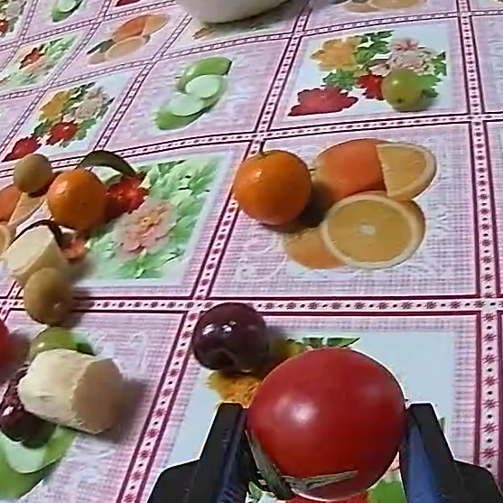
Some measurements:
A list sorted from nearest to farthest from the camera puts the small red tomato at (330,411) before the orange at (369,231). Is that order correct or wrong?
correct
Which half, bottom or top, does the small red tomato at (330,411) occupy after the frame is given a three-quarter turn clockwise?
top
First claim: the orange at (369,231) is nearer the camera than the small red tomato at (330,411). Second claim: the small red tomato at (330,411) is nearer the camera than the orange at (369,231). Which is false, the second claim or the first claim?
the first claim
